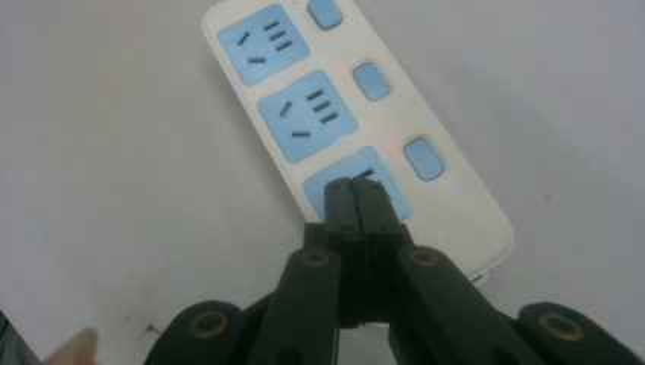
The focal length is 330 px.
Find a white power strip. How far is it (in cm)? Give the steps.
Position in the image: (350, 122)
Edges: (287, 182), (417, 91)
Apparent size = √((417 - 287)² + (182 - 91)²) = 159 px
Real size ≈ 7.0 cm
Distance from the camera = focal length · real size / apparent size = 330 · 7.0 / 159 = 14.5 cm
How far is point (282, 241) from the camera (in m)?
0.162
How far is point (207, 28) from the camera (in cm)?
15.7
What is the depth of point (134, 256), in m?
0.162
